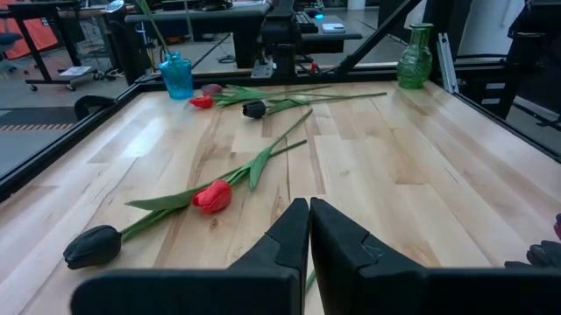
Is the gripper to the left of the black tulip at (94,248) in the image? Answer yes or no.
no
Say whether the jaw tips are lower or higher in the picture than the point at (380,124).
lower
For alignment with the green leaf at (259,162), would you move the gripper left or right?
left
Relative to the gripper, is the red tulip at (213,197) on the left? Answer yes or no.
yes
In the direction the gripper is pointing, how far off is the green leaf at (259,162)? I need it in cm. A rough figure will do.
28 centimeters
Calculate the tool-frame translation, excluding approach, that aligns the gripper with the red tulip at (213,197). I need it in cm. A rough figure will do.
left: 9 centimeters, down: 9 centimeters
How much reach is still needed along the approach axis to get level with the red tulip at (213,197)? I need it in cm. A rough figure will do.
19 centimeters
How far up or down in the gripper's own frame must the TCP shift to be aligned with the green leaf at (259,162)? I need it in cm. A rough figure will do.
down: 8 centimeters
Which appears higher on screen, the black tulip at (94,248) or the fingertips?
the fingertips
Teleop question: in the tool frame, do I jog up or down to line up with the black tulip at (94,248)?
down
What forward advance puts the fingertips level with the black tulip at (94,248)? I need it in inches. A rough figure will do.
5 inches
